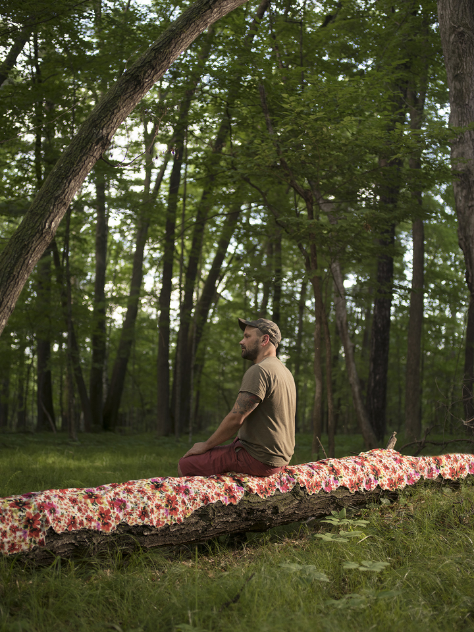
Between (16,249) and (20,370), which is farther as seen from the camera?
(20,370)

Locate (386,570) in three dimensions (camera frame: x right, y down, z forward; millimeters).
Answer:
(968, 1651, 3119)

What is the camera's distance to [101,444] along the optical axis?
10891 mm

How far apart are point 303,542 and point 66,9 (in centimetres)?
736

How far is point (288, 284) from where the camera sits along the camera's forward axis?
51.1 ft

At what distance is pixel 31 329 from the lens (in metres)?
11.5

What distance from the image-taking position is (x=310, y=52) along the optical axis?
30.1 ft

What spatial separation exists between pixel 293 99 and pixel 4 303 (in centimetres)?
438

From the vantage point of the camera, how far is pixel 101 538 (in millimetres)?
3154

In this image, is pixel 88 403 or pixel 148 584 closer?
pixel 148 584

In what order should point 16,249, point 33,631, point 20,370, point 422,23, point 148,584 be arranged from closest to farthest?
point 33,631 < point 148,584 < point 16,249 < point 422,23 < point 20,370

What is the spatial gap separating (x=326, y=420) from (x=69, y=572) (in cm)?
2465

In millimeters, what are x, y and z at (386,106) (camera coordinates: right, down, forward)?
(2187, -3062, 7020)

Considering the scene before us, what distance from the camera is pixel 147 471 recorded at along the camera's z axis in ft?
22.6

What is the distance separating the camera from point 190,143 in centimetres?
1202

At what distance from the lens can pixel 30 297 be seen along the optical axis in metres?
11.8

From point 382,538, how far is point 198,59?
826 cm

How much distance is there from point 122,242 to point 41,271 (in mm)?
7453

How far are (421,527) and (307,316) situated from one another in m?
20.7

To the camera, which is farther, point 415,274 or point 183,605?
point 415,274

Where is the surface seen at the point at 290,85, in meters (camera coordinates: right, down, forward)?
(0.80, -3.45, 7.21)

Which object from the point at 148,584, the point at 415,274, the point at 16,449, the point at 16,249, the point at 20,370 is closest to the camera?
the point at 148,584

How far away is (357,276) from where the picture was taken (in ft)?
66.1
